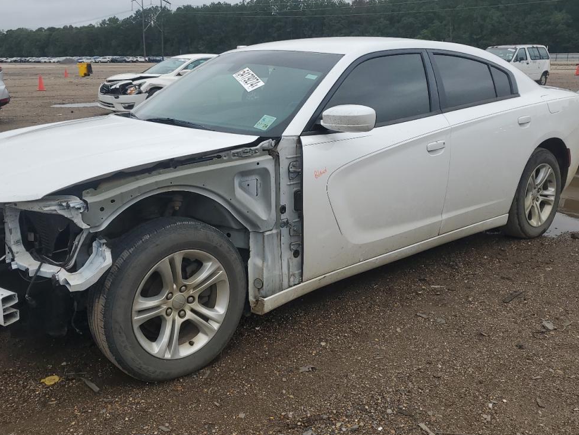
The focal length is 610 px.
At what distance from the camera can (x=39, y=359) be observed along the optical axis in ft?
10.7

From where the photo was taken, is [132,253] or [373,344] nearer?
[132,253]

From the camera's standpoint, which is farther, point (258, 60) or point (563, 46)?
point (563, 46)

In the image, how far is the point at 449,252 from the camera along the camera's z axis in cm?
506

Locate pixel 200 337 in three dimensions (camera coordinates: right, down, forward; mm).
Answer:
(-450, 603, 3109)

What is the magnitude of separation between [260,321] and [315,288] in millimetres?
444

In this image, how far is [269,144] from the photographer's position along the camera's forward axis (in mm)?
3194

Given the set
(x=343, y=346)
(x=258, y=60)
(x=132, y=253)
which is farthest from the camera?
(x=258, y=60)

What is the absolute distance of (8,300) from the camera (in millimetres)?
2600

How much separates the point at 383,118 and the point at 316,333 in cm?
137

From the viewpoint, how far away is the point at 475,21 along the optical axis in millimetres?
78444

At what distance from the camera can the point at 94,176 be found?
2598 millimetres

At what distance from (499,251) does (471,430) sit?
261cm

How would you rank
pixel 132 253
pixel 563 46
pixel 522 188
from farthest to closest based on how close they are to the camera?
pixel 563 46
pixel 522 188
pixel 132 253

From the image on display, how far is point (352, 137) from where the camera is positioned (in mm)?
3527

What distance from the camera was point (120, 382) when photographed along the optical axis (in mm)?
3025

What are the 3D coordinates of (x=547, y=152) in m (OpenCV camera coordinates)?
(2.12, -0.54, 5.11)

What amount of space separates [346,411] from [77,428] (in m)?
1.19

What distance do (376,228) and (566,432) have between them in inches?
58.6

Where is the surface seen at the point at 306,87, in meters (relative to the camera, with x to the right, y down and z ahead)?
(0.10, -0.77, 3.61)

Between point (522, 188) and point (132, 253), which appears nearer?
point (132, 253)

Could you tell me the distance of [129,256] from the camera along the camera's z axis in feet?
8.98

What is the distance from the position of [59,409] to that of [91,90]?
2202 centimetres
